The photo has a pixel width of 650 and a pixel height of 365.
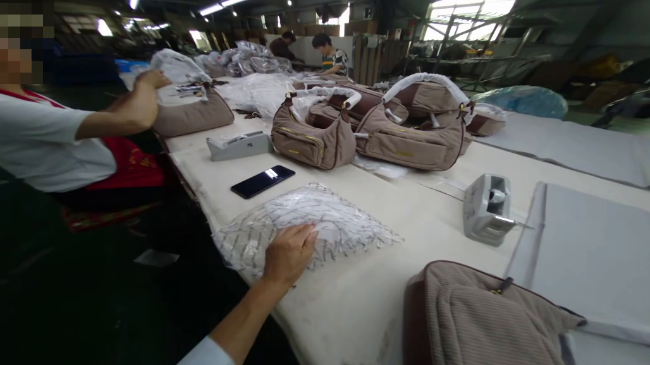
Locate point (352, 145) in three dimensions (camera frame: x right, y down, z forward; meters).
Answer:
(0.085, -0.151, 0.586)

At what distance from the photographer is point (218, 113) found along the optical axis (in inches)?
36.86

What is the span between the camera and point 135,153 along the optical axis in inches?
36.16

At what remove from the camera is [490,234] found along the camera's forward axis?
410mm

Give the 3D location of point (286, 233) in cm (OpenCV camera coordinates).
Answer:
(-6.6, 11.6, 37.7)

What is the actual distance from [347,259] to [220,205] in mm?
382

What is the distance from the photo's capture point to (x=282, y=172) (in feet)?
2.136

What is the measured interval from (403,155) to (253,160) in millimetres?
523

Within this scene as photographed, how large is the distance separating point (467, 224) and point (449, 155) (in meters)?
0.260

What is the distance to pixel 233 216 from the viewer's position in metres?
0.537

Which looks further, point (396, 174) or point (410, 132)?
point (396, 174)

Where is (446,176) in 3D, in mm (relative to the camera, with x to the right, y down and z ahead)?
(401, -24, 617)

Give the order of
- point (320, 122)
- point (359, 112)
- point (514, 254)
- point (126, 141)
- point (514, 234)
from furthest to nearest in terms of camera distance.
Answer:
point (126, 141), point (320, 122), point (359, 112), point (514, 234), point (514, 254)

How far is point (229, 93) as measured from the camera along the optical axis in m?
1.183

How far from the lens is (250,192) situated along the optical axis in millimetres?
598

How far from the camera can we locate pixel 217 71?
7.264ft

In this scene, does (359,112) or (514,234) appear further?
(359,112)

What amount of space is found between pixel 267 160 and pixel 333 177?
0.270 m

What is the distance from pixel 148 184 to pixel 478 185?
3.899ft

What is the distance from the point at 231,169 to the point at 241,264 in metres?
0.412

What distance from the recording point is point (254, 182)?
63.3cm

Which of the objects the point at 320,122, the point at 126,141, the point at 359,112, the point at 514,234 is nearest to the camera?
the point at 514,234

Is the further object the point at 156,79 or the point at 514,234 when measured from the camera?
the point at 156,79
